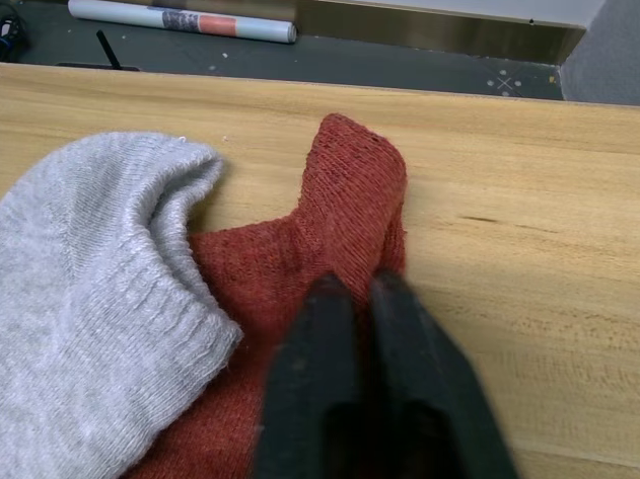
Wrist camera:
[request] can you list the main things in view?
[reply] two socks, a wooden surface, dark gripper fingers, a white tube
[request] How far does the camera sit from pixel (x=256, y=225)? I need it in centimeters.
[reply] approximately 10.8 centimetres
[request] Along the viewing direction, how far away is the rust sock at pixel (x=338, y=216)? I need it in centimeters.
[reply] approximately 9.9 centimetres
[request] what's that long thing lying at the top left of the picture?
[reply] it's a whitish tube or roll with a dark and orange patch on it.
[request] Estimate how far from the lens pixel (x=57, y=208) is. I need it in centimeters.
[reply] approximately 11.3 centimetres
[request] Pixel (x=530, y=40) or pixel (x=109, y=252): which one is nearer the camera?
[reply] pixel (x=109, y=252)
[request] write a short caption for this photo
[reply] a robot gripper reaches toward a pair of mismatched socks on a wooden tabletop.
